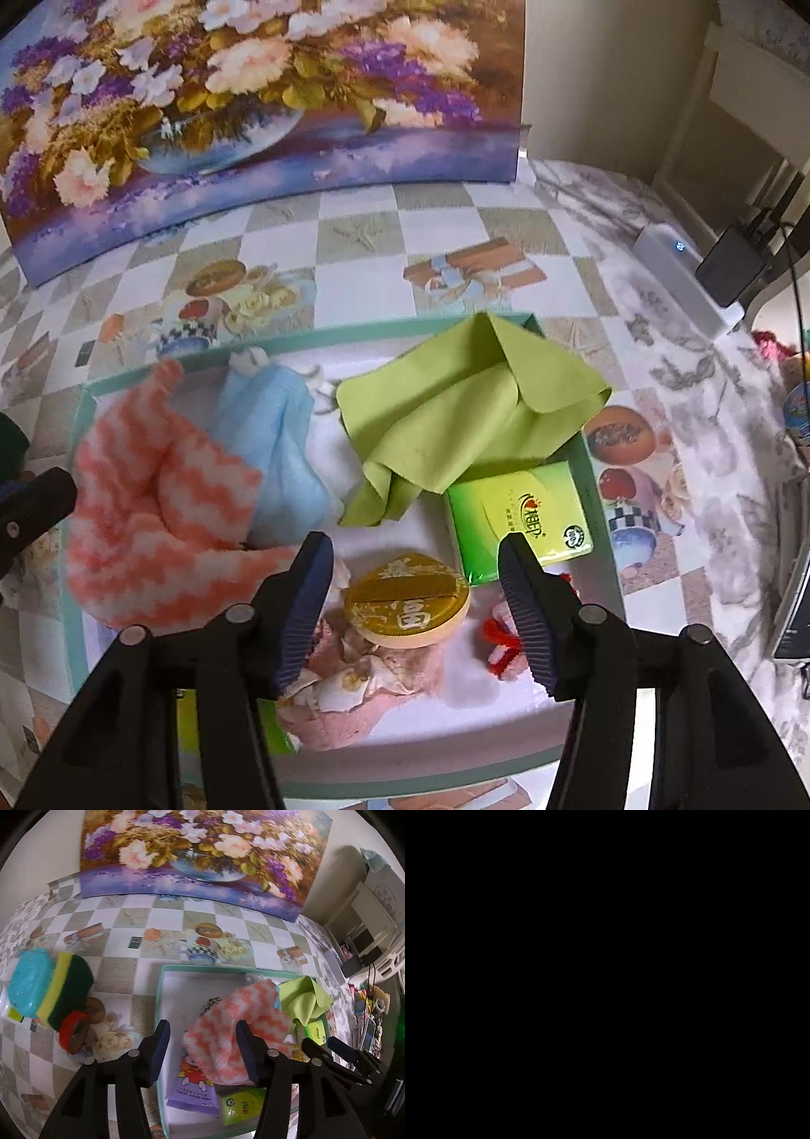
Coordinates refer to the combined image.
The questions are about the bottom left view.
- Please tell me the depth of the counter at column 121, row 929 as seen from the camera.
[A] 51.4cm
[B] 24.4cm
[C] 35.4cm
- [B] 24.4cm
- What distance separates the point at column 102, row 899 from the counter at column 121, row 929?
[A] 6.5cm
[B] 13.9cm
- [B] 13.9cm
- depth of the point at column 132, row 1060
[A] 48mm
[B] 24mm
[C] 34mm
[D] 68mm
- [D] 68mm
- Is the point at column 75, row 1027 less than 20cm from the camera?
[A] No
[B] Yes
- [B] Yes
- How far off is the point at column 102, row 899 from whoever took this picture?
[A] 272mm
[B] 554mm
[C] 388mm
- [A] 272mm
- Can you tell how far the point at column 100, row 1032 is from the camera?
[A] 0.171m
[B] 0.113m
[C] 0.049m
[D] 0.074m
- [A] 0.171m
